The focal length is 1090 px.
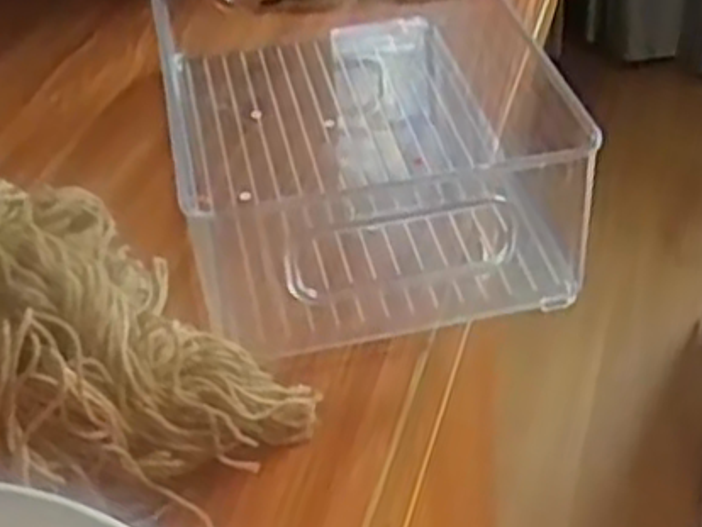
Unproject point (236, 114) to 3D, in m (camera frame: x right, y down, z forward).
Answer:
(-0.056, -0.073, 0.544)

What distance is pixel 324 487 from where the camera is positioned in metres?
0.375

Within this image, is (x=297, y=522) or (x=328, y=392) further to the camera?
(x=328, y=392)

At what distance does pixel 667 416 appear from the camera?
1468mm

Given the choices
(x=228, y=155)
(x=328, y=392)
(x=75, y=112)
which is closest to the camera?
(x=328, y=392)

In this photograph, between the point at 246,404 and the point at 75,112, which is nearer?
the point at 246,404

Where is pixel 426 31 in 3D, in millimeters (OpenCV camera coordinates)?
(41, -127, 604)

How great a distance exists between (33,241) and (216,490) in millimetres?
102

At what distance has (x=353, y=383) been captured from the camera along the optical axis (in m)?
0.406

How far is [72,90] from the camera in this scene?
58.4 cm

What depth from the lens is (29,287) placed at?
35.2 cm

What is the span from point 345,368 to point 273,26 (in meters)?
0.276

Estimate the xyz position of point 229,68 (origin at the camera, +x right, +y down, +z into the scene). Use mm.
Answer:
(-64, -103, 586)

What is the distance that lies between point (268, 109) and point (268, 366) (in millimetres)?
180

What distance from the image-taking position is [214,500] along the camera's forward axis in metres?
0.362

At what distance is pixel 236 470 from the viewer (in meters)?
0.367

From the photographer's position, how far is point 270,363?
410 millimetres

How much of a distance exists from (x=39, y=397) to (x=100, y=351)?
1.01 inches

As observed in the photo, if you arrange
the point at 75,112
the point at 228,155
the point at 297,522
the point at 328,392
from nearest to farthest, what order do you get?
the point at 297,522
the point at 328,392
the point at 228,155
the point at 75,112

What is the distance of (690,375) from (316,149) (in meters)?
1.057

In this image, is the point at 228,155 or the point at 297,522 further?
the point at 228,155

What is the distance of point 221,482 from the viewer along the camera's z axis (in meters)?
0.366

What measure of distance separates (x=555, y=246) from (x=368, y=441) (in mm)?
104
